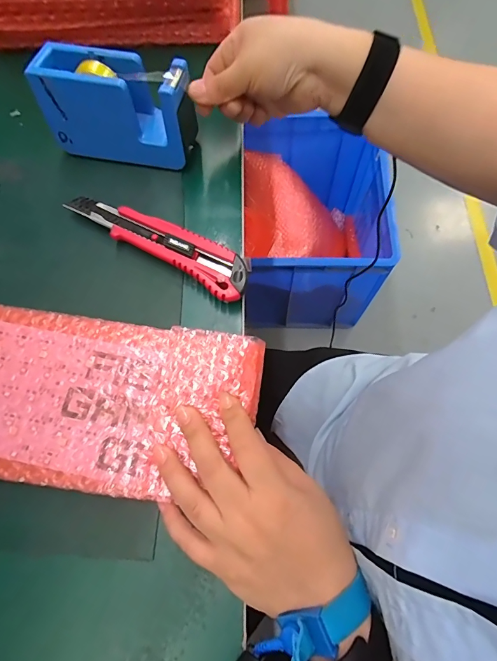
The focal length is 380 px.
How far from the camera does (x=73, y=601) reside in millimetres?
251

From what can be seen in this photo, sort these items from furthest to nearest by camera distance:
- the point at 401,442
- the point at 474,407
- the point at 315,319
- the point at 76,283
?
the point at 315,319, the point at 76,283, the point at 401,442, the point at 474,407

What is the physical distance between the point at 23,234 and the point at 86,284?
0.08 metres

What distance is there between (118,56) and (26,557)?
38.8cm

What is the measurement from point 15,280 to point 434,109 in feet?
1.21

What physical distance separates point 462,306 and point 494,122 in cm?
92.7

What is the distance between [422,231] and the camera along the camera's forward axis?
45.56 inches

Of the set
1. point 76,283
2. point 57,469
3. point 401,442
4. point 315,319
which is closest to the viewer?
point 401,442

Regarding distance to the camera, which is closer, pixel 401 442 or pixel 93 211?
pixel 401 442

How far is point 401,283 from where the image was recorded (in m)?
1.12

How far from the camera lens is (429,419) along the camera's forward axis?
20.8 cm

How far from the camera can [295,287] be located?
889mm

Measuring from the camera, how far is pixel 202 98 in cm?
31.2

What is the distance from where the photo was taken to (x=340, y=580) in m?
0.23

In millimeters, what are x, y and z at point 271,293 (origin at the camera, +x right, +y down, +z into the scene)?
(55, -88, 911)

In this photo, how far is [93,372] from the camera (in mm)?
280

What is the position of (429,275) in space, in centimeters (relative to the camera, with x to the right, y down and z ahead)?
(53.6, -16.4, 113.0)

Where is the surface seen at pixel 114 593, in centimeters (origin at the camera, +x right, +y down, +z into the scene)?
(-8.7, 17.1, 25.0)

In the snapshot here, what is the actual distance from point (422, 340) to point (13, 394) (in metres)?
1.06

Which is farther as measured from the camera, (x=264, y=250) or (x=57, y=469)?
(x=264, y=250)

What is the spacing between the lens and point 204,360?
27.9cm

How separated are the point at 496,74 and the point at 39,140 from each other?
41.0 centimetres

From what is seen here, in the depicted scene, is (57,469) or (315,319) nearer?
(57,469)
